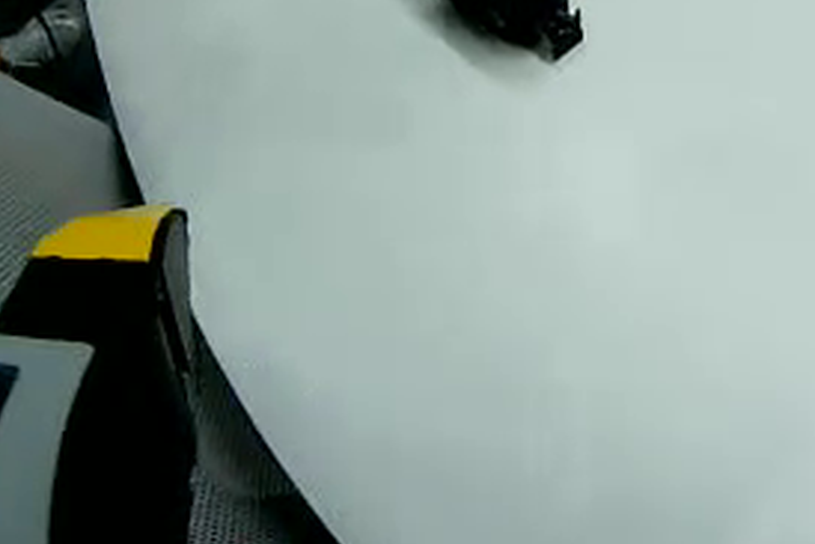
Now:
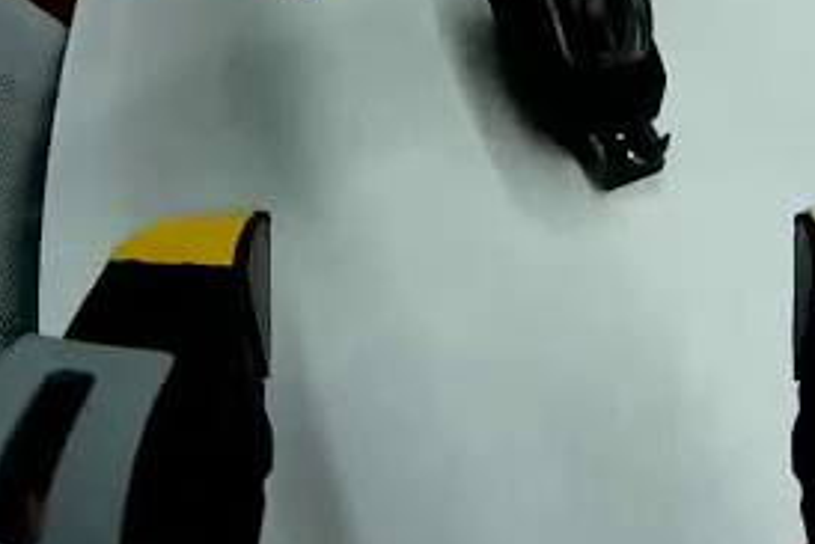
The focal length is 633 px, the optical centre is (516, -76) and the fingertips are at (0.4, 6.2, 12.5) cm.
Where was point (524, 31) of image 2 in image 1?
out of view
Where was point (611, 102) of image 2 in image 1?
[540, 3]
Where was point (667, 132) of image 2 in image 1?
[576, 12]
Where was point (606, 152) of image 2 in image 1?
[547, 36]
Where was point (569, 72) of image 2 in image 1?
out of view
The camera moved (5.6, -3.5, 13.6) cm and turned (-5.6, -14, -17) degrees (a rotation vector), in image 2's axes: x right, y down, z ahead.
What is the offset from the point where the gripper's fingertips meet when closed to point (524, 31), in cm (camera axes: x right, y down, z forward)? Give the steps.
Match in image 1: out of view, so can't triangulate
Depth by eye ≈ 22.0 cm
Right of the camera = (x − centre x) × depth / focal length = (524 − 516) × 22.0 / 633 = 0.3 cm
Down from the camera = (y − centre y) × depth / focal length = (31 − (-76)) × 22.0 / 633 = 3.7 cm
Offset = (right, down, depth) − fingertips = (0.3, 3.7, 22.0) − (0.4, 6.2, 12.5) = (-0.1, -2.5, 9.5) cm
Would the fingertips close on that exact spot? no
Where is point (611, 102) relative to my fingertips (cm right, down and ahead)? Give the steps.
Match in image 1: (540, 3)
Lens distortion: small
Corrected for the turn = (540, 3) rotated by (5.6, 14, 17) degrees = (680, -30)
Disparity in y = -30 − 102 = -132 px
Pixels from centre = -30 − (-76) = 46 px
Depth = (focal length × move down − pixels from centre × move ahead) / disparity = (633 × (-3.5) − 46 × 13.6) / (-132) = (-2215.5 − 625.6) / (-132) = -2841.1 / (-132) = 21.5 cm
Right of the camera ≈ 3.3 cm
Down from the camera ≈ 6.3 cm
Offset = (right, down, depth) − fingertips = (3.3, 6.3, 21.5) − (0.4, 6.2, 12.5) = (2.9, 0.1, 9.0) cm
Would the fingertips close on that exact spot? no
